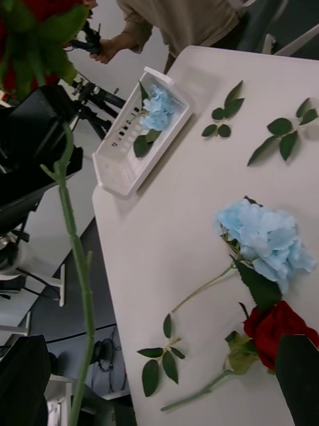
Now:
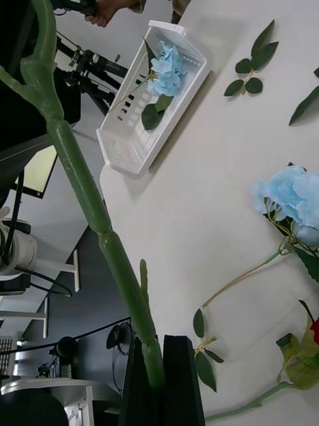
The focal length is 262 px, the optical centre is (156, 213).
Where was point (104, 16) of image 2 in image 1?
[106, 55]
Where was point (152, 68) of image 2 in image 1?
[144, 107]
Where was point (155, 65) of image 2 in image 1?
[146, 105]
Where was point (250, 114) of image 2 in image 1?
[220, 154]
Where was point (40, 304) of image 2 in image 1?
[22, 318]
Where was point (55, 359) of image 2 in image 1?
hidden
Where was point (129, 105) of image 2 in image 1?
[123, 134]
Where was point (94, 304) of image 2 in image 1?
[77, 319]
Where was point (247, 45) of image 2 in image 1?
[222, 96]
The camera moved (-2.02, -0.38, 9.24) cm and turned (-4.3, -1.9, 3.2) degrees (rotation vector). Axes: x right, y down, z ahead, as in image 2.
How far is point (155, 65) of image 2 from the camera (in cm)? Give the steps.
In image 1: (146, 105)
Lens distortion: small
Corrected for the turn = (146, 105) rotated by (4.3, 1.9, -3.2) degrees = (148, 82)
Parallax in y = 82 - 65 = 17 px
Pixels from centre = 82 - 213 = -131 px
Depth = (focal length * move down - pixels from centre * move ahead) / parallax = (262 * (-0.38) - (-131) * 9.24) / 17 = (-99.56 - (-1210.44)) / 17 = 1110.88 / 17 = 65.3 cm
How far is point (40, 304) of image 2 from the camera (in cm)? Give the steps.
In image 1: (22, 318)
Lens distortion: small
Corrected for the turn = (22, 318) rotated by (4.3, 1.9, -3.2) degrees = (41, 301)
Parallax in y = 301 - 304 = -3 px, too small to triangulate
Depth: about 387.0 cm
